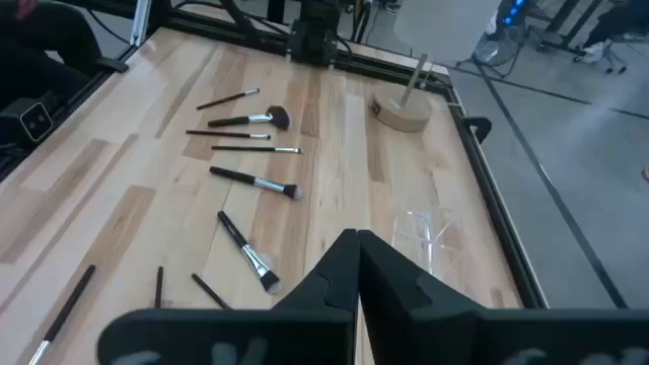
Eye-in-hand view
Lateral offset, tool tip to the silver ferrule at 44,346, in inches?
Left: 10.9 inches
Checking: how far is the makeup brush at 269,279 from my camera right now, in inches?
15.8 inches
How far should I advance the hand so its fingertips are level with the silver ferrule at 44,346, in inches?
5.5 inches
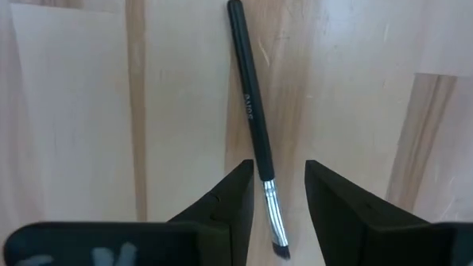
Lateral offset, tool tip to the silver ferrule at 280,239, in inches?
Right: 0.1 inches
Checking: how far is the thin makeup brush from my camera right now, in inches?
4.1 inches
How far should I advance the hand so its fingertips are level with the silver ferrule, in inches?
0.5 inches
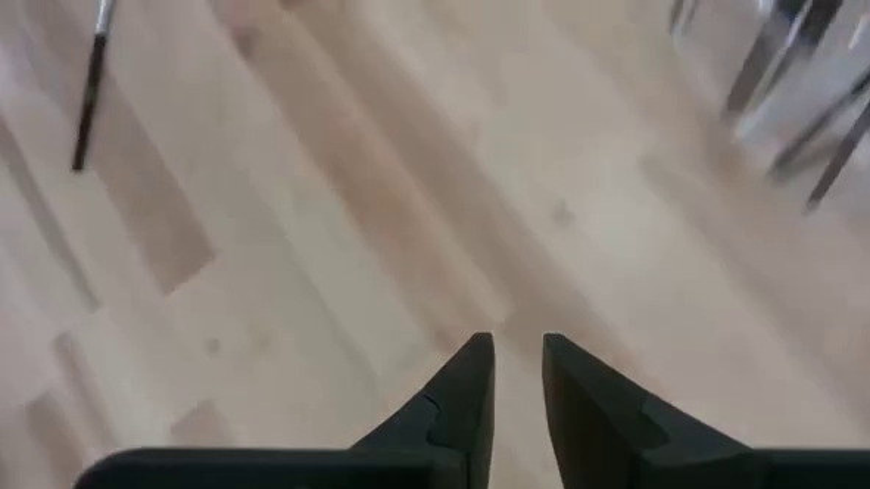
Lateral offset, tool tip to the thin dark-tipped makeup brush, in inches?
Left: 11.4 inches
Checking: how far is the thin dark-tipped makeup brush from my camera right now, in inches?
13.9 inches
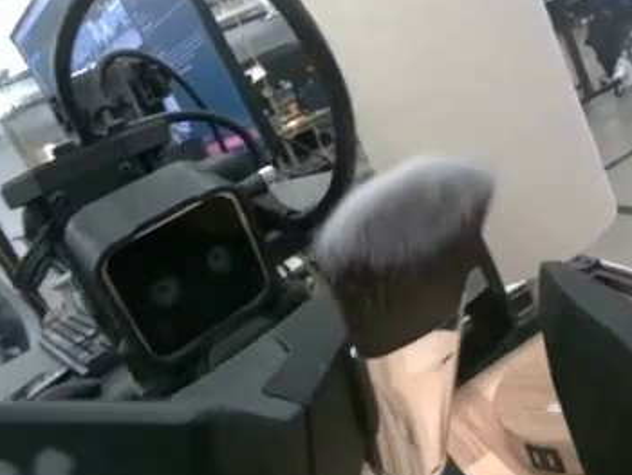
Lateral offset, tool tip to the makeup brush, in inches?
Left: 0.4 inches
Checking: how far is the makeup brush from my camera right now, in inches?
2.9 inches
